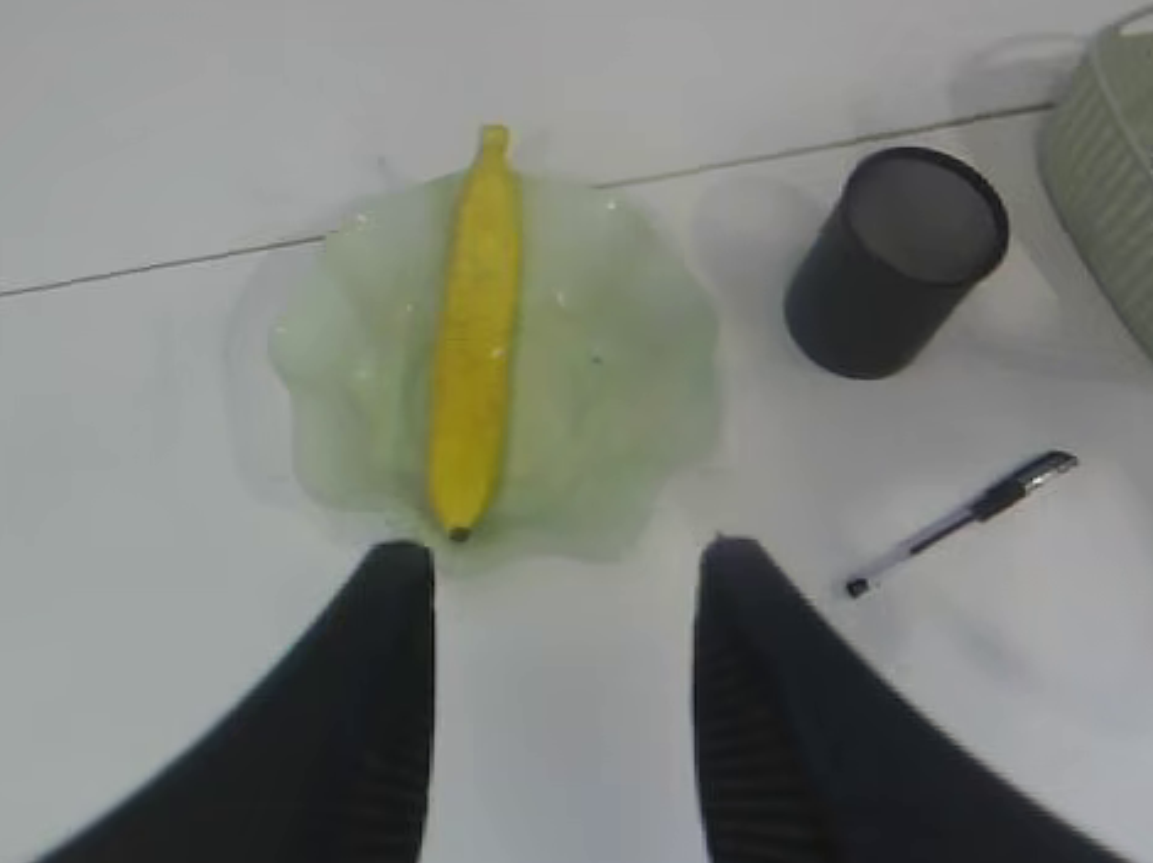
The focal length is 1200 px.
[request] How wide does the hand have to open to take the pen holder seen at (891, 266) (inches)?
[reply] 3.0 inches
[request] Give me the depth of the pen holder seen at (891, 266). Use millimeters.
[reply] 560 millimeters
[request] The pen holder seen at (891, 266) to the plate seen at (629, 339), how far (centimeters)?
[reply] 13.9 centimeters
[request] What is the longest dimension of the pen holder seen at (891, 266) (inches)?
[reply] 4.9 inches
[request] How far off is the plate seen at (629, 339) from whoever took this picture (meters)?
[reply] 0.625 meters
